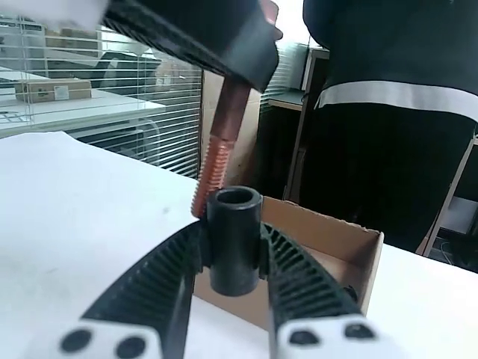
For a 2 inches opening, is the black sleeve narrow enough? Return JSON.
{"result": true}
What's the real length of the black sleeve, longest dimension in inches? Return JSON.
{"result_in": 1.8}
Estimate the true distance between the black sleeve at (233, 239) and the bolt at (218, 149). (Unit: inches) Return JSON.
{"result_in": 1.4}
